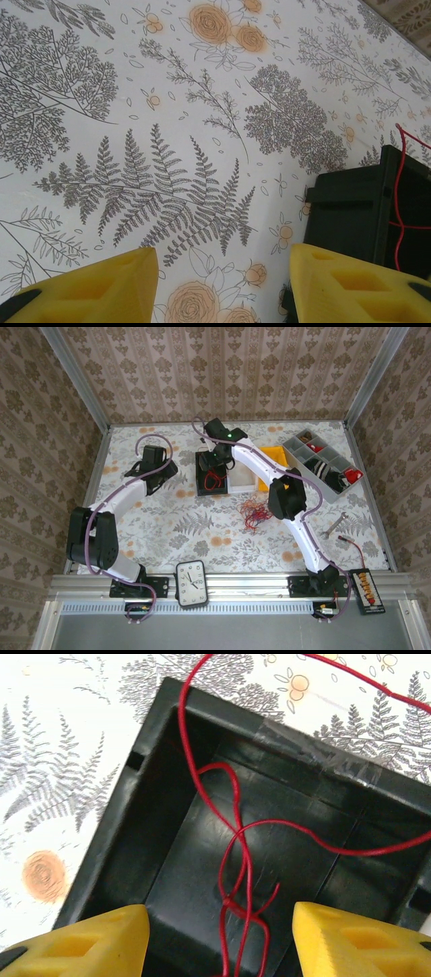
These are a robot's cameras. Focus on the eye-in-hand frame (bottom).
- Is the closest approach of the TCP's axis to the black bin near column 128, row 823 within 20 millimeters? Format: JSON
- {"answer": false}
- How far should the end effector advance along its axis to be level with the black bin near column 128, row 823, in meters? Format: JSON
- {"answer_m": 0.029}
